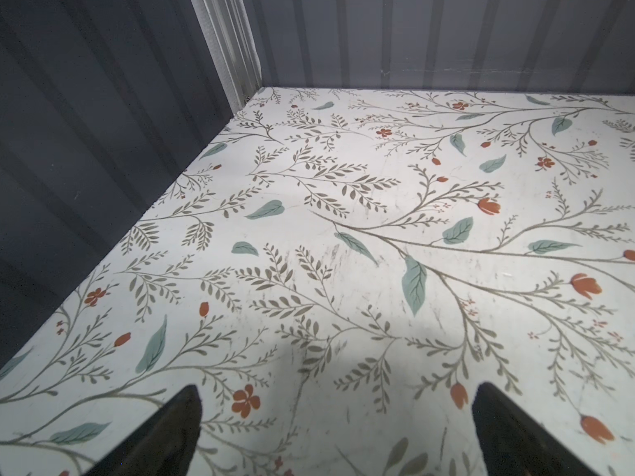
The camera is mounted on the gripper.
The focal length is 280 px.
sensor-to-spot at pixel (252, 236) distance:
21.7 centimetres
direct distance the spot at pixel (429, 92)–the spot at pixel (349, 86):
12.7 centimetres
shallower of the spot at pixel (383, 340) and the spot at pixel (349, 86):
The spot at pixel (383, 340)
